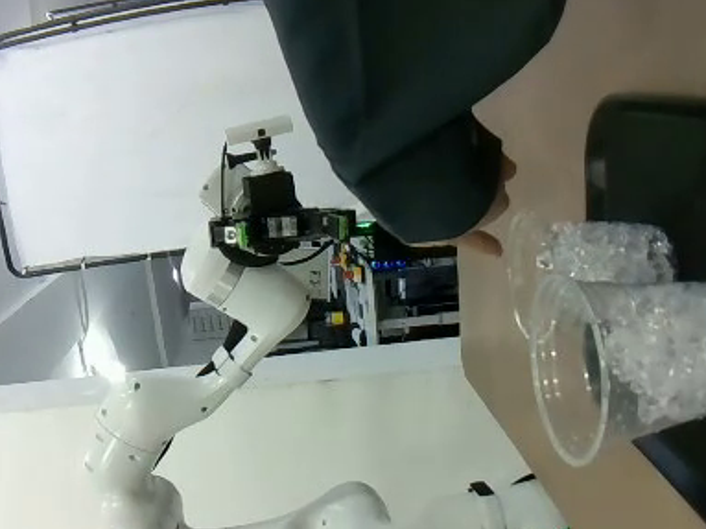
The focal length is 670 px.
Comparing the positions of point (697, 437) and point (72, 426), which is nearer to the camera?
point (697, 437)

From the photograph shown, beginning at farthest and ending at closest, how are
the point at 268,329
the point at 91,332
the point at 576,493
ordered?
the point at 91,332, the point at 268,329, the point at 576,493

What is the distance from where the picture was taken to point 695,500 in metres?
0.391

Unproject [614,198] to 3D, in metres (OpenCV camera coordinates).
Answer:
(0.216, -0.059, 0.513)

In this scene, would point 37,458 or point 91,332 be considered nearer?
point 37,458

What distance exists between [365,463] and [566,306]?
172.5 cm

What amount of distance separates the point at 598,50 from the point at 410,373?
147.9 centimetres

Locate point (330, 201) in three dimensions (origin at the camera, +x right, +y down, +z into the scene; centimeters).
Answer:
(-7.9, -23.1, 240.1)

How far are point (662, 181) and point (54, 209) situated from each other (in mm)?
2308

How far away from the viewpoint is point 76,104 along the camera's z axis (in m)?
2.260

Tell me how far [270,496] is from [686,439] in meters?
1.681

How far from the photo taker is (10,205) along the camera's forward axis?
2.282m

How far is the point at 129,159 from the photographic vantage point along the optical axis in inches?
90.93

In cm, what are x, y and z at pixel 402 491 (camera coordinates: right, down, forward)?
(16.5, 70.3, 196.3)

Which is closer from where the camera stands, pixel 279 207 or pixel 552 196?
pixel 552 196

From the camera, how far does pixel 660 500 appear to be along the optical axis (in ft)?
1.516

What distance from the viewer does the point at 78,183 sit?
2302 mm

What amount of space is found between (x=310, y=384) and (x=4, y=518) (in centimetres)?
116.7

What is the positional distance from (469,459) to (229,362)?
136.4 centimetres

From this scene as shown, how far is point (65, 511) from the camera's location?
6.237 ft

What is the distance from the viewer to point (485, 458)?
197.1cm

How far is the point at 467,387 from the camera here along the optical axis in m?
1.925

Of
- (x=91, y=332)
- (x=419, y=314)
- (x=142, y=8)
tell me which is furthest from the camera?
(x=91, y=332)
